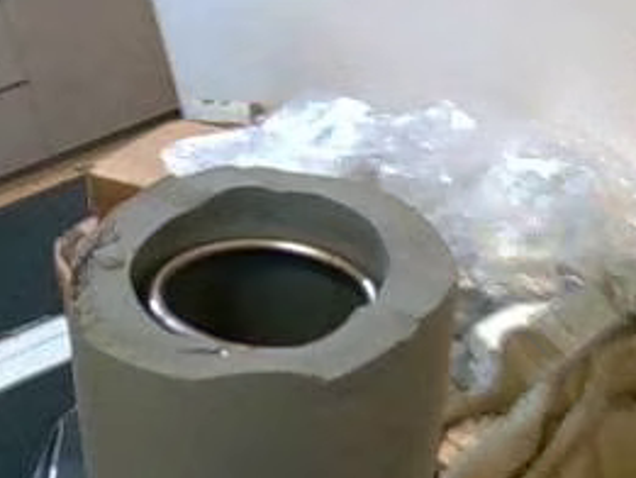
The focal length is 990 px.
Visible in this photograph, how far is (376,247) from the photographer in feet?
0.229

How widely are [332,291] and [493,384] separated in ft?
2.623

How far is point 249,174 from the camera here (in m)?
0.075

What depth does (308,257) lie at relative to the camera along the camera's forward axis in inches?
2.85

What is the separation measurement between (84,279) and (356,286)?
0.77 inches

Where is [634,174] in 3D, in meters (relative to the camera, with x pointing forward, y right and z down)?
(1.035, 0.303, -0.061)

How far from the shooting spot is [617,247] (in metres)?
0.965

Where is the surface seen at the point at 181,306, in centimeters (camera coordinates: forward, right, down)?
(7.0, -1.0, 0.5)

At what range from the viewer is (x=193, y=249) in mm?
71

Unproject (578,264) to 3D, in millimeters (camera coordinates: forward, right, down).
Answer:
(953, 233, 25)

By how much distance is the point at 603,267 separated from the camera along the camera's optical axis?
3.094 feet

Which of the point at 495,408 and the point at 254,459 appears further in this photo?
the point at 495,408

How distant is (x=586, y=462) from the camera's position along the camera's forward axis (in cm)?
85.0

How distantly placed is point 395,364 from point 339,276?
0.043 feet

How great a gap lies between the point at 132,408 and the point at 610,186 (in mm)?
999

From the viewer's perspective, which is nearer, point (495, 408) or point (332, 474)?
point (332, 474)

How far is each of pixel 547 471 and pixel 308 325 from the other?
2.630ft

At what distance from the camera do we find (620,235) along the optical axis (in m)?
0.974

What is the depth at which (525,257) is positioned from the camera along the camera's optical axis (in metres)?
0.977

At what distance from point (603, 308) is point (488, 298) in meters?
0.129
